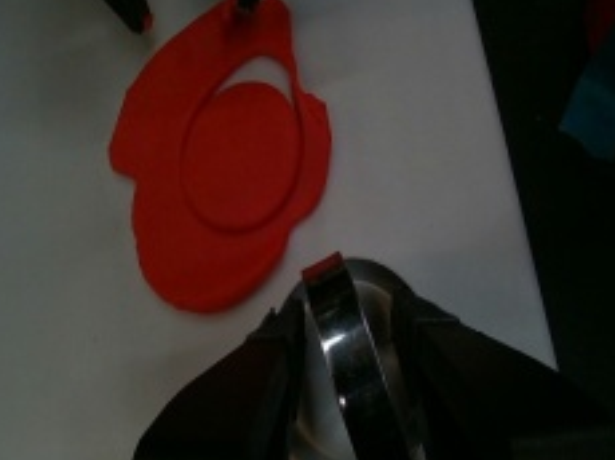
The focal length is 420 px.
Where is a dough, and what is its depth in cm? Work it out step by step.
Pixel: (220, 169)
Edge pixels: (128, 178), (326, 122)
Size in the image = sqrt((326 - 128)^2 + (178 - 122)^2) = 206 px
True size: about 8.2 cm
Depth = focal length * true size / size in the image = 420 * 8.2 / 206 = 16.7 cm
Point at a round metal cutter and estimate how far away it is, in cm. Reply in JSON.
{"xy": [346, 397], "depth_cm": 10.4}
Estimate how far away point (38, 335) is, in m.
0.166
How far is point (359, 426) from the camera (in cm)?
10.3
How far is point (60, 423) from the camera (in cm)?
16.0
